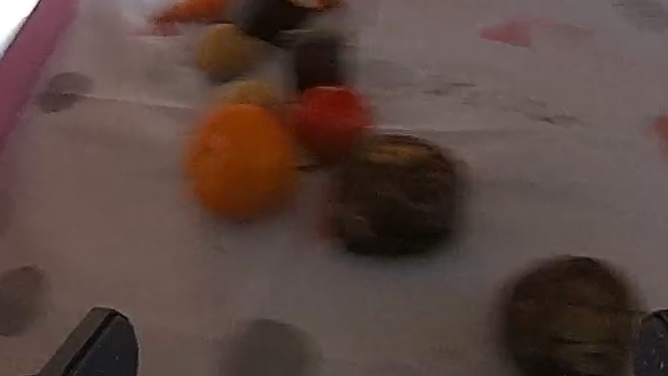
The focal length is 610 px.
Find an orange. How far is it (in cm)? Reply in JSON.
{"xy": [239, 148], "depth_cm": 20.2}
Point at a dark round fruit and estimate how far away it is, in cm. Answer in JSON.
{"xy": [571, 313], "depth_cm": 15.8}
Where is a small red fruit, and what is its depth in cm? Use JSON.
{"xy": [328, 116], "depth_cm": 22.7}
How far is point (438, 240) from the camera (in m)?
0.19
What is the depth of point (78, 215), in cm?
22.1
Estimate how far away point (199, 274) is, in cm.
20.0
